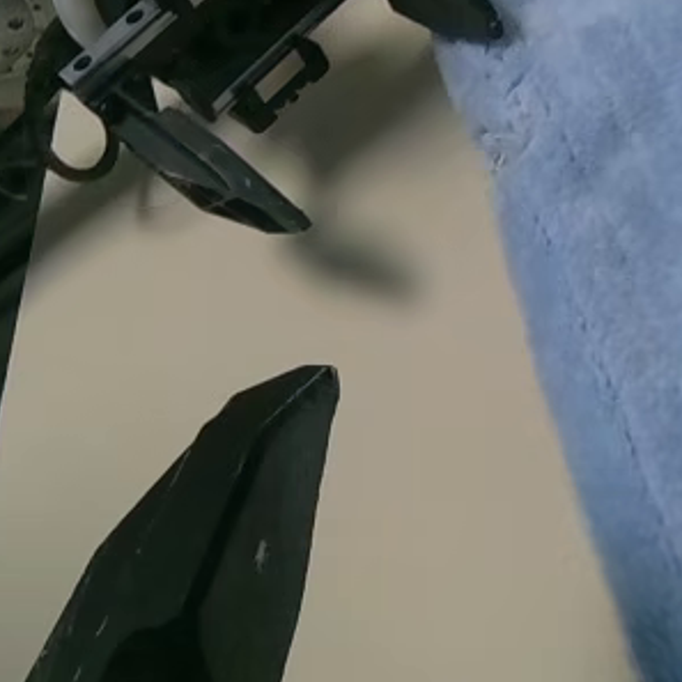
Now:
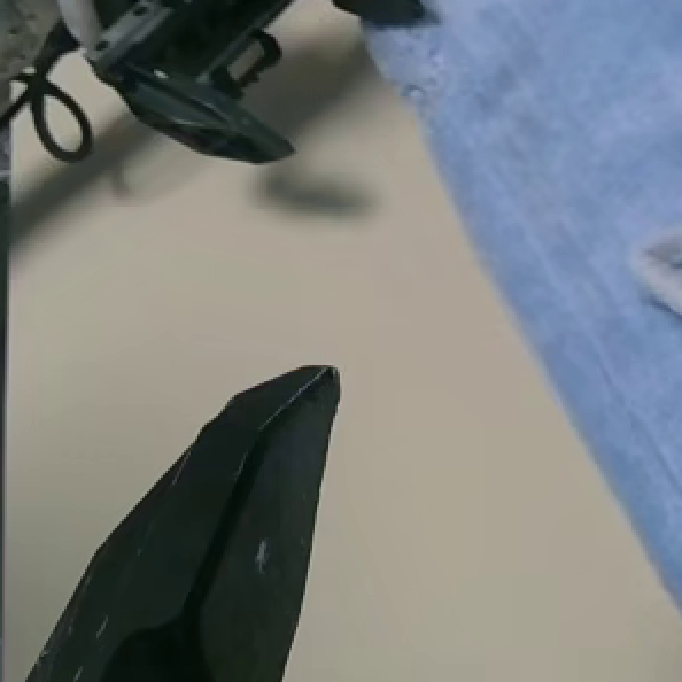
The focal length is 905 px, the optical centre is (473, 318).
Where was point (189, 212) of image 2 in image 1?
[207, 260]
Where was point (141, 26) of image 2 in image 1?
[134, 37]
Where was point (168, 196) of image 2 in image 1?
[194, 230]
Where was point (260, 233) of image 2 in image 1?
[280, 306]
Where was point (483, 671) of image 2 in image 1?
out of view
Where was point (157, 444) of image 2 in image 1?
hidden
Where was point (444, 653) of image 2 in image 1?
out of view
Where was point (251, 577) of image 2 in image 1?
on the gripper
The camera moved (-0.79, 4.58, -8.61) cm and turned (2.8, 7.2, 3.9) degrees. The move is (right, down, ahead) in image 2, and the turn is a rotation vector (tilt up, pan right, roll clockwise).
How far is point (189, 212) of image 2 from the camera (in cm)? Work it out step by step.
Match in image 1: (207, 260)
Lens distortion: small
Corrected for the turn = (207, 260) rotated by (-2.8, -7.2, -3.9) degrees = (77, 326)
Shift in y = 326 - 212 = 114 px
Pixels from centre = 326 - 318 = 8 px
Depth = (focal length · move down - pixels from centre · move ahead) / shift = (905 · 4.58 - 8 · (-8.61)) / 114 = (4144.9 - (-68.88)) / 114 = 4213.78 / 114 = 37.0 cm
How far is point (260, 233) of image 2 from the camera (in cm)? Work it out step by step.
Match in image 1: (280, 306)
Lens distortion: small
Corrected for the turn = (280, 306) rotated by (-2.8, -7.2, -3.9) degrees = (158, 368)
Shift in y = 368 - 233 = 135 px
Pixels from centre = 368 - 318 = 50 px
Depth = (focal length · move down - pixels from centre · move ahead) / shift = (905 · 4.58 - 50 · (-8.61)) / 135 = (4144.9 - (-430.5)) / 135 = 4575.4 / 135 = 33.9 cm
